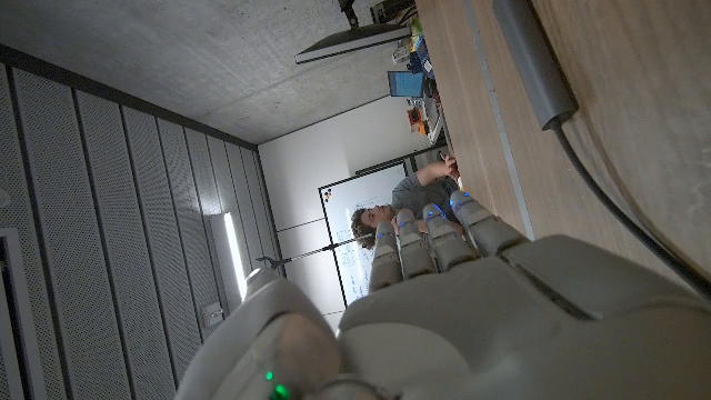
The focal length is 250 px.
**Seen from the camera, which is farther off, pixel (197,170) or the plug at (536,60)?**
Pixel (197,170) is the farther one.

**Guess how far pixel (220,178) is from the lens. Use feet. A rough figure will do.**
It's about 7 feet away.

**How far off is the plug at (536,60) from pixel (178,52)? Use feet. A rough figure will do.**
I get 6 feet.

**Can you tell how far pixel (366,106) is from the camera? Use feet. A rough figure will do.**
Its depth is about 8 feet.

